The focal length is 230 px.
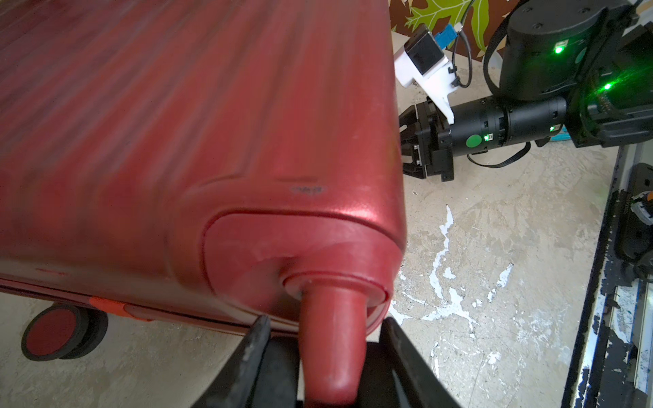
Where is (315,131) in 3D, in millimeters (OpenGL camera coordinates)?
(-3, 24, -82)

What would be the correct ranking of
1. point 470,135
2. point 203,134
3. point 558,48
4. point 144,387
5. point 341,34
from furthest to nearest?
point 144,387
point 470,135
point 558,48
point 341,34
point 203,134

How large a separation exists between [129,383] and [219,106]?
1.171 feet

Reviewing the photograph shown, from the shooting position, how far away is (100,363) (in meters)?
0.28

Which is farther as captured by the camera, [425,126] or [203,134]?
[425,126]

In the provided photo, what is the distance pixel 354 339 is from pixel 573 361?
386mm

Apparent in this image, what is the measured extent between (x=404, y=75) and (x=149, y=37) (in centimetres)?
21.7

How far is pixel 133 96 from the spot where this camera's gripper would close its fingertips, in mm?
126

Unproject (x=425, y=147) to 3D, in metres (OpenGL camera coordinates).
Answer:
(0.116, 0.058, -0.262)

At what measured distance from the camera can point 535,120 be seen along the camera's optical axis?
230mm

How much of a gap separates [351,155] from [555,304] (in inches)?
15.69

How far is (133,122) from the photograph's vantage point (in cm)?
9.4

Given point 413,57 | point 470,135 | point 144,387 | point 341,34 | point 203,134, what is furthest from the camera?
point 144,387

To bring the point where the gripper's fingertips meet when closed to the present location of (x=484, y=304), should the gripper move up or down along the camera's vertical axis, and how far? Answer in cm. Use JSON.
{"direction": "down", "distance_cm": 7.7}

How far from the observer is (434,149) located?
0.26 meters

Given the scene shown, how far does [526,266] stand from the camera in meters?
0.33

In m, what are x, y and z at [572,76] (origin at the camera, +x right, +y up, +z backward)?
(0.213, 0.101, -0.196)

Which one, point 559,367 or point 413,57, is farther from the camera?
point 559,367

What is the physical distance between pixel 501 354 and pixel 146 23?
0.44 m

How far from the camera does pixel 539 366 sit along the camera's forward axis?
0.27 metres

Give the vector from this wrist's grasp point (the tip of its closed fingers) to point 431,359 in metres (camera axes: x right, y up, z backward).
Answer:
(0.129, -0.128, -0.181)

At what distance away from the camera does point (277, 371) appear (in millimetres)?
66

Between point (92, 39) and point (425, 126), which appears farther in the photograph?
point (425, 126)

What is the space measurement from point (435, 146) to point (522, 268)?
0.742 ft

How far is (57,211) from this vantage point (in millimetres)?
82

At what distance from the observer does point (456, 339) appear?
286 mm

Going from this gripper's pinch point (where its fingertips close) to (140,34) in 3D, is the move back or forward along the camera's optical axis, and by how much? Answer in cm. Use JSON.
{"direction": "forward", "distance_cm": 2.8}
